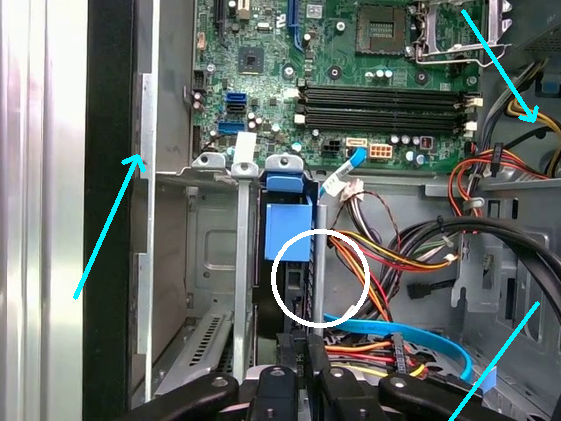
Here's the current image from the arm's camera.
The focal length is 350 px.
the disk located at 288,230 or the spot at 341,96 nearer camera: The disk located at 288,230
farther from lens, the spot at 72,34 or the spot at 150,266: The spot at 72,34
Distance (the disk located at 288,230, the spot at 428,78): 22.2 centimeters
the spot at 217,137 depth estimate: 29.0 centimeters
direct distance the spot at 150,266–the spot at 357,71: 23.7 centimeters
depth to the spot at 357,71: 29.4 centimeters
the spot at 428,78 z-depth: 29.5 centimeters
